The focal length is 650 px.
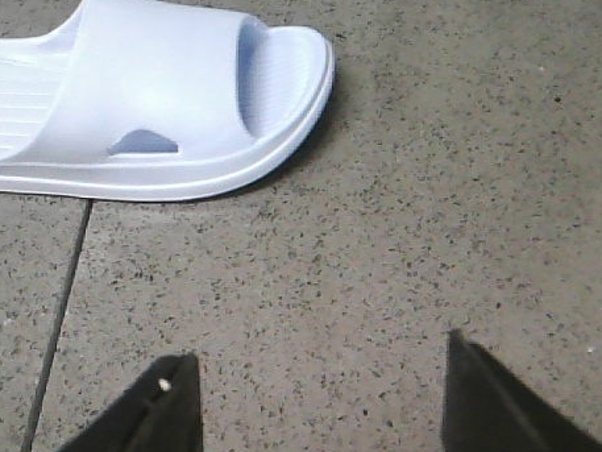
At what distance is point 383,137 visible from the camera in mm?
334

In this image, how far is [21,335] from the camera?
27.6 centimetres

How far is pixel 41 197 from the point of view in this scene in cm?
32.0

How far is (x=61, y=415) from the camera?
255mm

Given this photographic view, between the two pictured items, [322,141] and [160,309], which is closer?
[160,309]

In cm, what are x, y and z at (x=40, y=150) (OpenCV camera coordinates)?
(-11.7, -3.4, 29.4)

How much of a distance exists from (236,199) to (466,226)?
0.11 m

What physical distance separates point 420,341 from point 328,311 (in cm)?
4.0

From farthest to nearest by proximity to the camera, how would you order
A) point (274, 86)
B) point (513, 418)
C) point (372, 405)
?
point (274, 86)
point (372, 405)
point (513, 418)

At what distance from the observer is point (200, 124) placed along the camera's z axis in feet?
0.97

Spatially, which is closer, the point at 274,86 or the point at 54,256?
the point at 54,256

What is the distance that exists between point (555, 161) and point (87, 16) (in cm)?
23.4

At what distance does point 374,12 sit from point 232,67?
12.7 cm

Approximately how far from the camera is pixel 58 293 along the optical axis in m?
0.29

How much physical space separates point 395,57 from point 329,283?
0.505 ft

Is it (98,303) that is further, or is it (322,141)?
(322,141)

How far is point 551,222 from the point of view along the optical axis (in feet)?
0.98

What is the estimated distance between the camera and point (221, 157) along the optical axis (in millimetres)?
301

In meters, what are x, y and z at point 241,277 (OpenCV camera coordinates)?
(-0.026, 0.023, 0.289)

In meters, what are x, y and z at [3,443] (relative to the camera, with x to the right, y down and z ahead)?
(-0.113, 0.082, 0.250)

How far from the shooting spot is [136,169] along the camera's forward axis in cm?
30.1

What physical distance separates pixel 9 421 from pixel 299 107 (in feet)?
0.60

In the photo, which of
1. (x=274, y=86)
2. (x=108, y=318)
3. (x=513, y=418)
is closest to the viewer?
(x=513, y=418)
